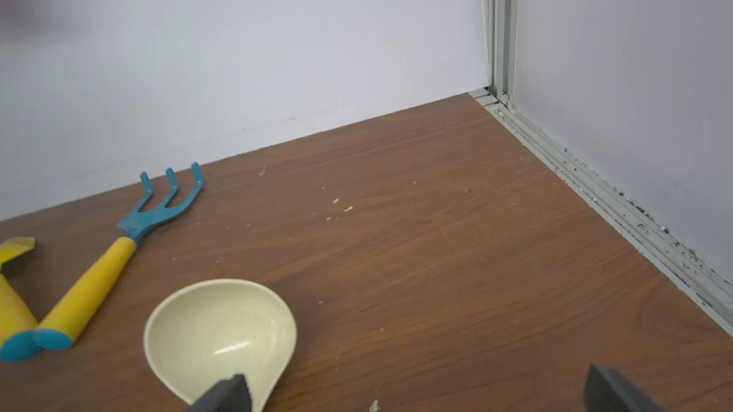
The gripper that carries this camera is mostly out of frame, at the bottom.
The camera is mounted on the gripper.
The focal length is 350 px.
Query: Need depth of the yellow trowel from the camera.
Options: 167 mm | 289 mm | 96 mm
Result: 289 mm
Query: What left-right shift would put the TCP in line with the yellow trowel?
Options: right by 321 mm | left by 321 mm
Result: left by 321 mm
